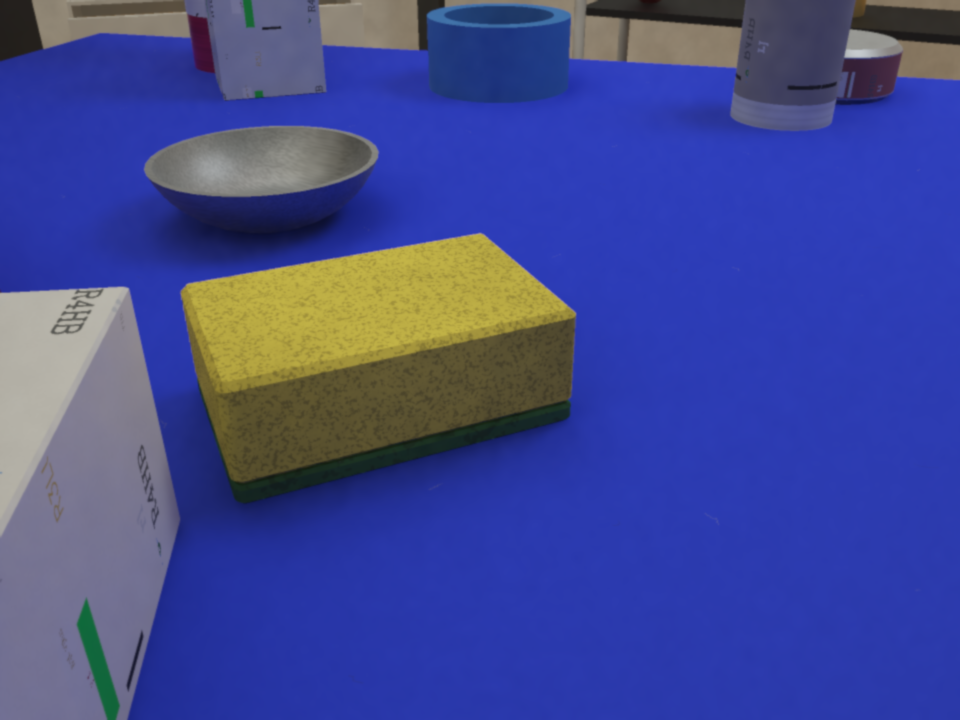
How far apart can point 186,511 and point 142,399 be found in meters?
0.044

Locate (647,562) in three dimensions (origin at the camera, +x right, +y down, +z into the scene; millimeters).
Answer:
(41, 49, 217)

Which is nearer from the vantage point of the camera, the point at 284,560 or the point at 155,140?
the point at 284,560

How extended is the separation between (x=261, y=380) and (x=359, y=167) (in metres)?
0.225

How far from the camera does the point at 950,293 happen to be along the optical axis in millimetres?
345

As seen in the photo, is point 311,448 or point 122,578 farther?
point 311,448

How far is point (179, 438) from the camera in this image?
0.864ft

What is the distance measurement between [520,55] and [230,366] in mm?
420

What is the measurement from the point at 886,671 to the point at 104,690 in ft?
0.516

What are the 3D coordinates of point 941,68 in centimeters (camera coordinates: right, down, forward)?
(168.8, -106.6, 326.9)

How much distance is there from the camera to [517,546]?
222 millimetres

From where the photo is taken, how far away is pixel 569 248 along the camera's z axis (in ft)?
1.262

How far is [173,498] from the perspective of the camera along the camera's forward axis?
0.225 metres

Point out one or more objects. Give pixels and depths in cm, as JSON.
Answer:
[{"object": "bowl", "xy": [263, 172], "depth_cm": 44.6}, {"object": "sponge", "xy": [374, 361], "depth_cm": 23.2}]

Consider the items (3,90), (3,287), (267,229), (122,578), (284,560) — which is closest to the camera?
(122,578)

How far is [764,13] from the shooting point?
517mm

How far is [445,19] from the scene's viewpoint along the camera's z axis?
601mm

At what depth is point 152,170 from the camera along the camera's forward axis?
1.293ft
